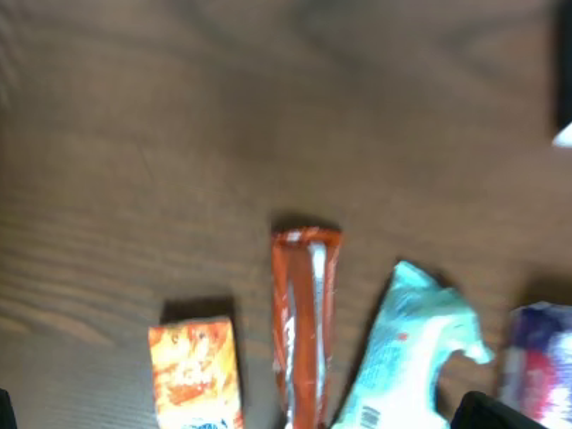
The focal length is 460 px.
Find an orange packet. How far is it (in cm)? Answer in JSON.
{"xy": [192, 345], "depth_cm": 28.4}
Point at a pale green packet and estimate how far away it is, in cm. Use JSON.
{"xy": [390, 422], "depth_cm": 27.2}
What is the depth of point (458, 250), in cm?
31.3
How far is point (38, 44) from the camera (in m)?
0.336
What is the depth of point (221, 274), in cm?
31.8
